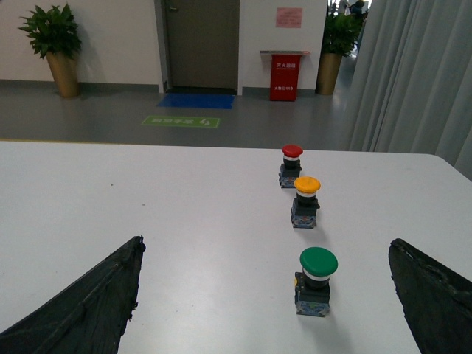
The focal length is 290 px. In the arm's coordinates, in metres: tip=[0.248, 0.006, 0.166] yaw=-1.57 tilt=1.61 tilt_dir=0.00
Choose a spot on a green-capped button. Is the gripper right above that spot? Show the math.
Green-capped button: pixel (318, 261)
Going straight down, the gripper lands: below the picture
Error right in the picture: about 0.071 m
Error up in the picture: about 0.142 m
Picture right, in the arm's axes = (cos(yaw), sin(yaw)) = (cos(-1.57), sin(-1.57)) = (0.001, -1.000)
Picture up, in the arm's axes = (-sin(yaw), cos(yaw)) = (1.000, 0.001)
Move = error right * picture right + error up * picture up = 0.071 * (0.001, -1.000) + 0.142 * (1.000, 0.001) = (0.142, -0.071) m
New position = tip + move = (0.248, 0.006) + (0.142, -0.071) = (0.390, -0.065) m
Length of the move = sqrt(0.142^2 + (-0.071)^2) = 0.159 m
Lined up (within 0.02 m)? 0.159 >= 0.02, so no
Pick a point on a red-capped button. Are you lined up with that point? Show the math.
Red-capped button: pixel (290, 150)
Going straight down, the gripper lands: below the picture
Error right in the picture: about 0.086 m
Error up in the picture: about 0.409 m
Picture right, in the arm's axes = (cos(yaw), sin(yaw)) = (cos(-1.57), sin(-1.57)) = (0.001, -1.000)
Picture up, in the arm's axes = (-sin(yaw), cos(yaw)) = (1.000, 0.001)
Move = error right * picture right + error up * picture up = 0.086 * (0.001, -1.000) + 0.409 * (1.000, 0.001) = (0.409, -0.086) m
New position = tip + move = (0.248, 0.006) + (0.409, -0.086) = (0.657, -0.080) m
Length of the move = sqrt(0.409^2 + (-0.086)^2) = 0.418 m
Lined up (within 0.02 m)? 0.418 >= 0.02, so no
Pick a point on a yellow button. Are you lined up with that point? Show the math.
Yellow button: pixel (307, 184)
Going straight down, the gripper lands: below the picture
Error right in the picture: about 0.090 m
Error up in the picture: about 0.291 m
Picture right, in the arm's axes = (cos(yaw), sin(yaw)) = (cos(-1.57), sin(-1.57)) = (0.001, -1.000)
Picture up, in the arm's axes = (-sin(yaw), cos(yaw)) = (1.000, 0.001)
Move = error right * picture right + error up * picture up = 0.090 * (0.001, -1.000) + 0.291 * (1.000, 0.001) = (0.291, -0.090) m
New position = tip + move = (0.248, 0.006) + (0.291, -0.090) = (0.539, -0.084) m
Length of the move = sqrt(0.291^2 + (-0.090)^2) = 0.305 m
Lined up (within 0.02 m)? 0.305 >= 0.02, so no
